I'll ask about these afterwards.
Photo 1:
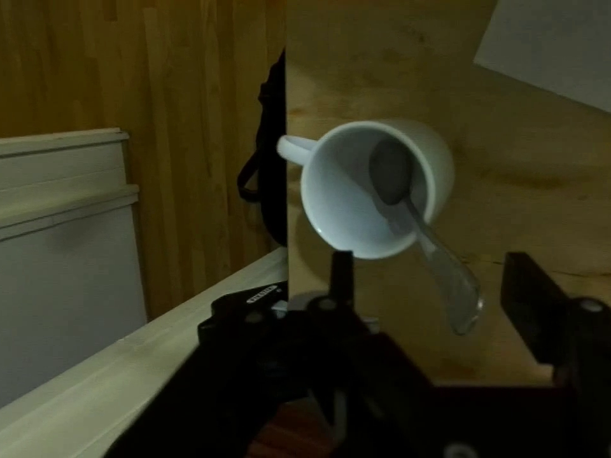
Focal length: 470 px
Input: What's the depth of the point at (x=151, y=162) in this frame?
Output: 167.1 centimeters.
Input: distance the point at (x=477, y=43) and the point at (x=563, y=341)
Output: 25.2 centimeters.
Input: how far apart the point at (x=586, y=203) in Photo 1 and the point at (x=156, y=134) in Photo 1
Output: 152.7 centimeters.
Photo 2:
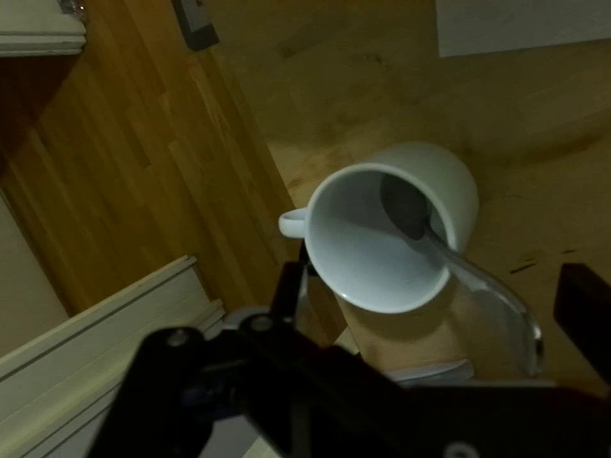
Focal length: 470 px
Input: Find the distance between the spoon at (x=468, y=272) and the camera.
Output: 20.7 centimeters.
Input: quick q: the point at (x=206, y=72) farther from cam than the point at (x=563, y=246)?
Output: Yes.
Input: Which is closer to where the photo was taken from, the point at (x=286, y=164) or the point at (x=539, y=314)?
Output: The point at (x=539, y=314).
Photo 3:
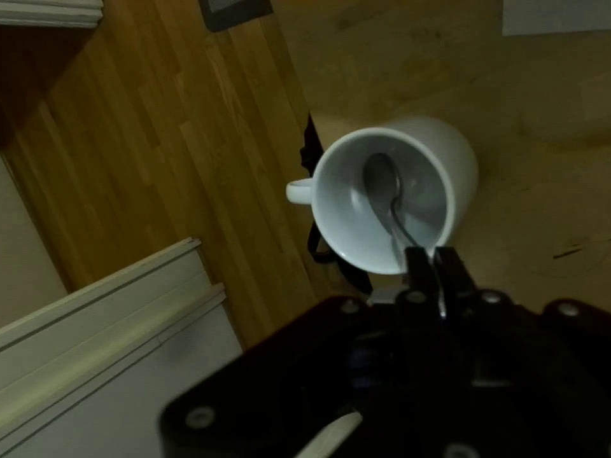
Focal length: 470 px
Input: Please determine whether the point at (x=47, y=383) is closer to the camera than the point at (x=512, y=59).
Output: No.
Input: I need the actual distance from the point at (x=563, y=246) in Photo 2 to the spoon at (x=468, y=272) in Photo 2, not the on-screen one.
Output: 11.6 centimeters.
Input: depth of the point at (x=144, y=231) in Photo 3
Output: 189.8 centimeters.
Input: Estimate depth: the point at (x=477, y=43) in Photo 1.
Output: 30.7 centimeters.
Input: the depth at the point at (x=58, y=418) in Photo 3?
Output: 125.2 centimeters.
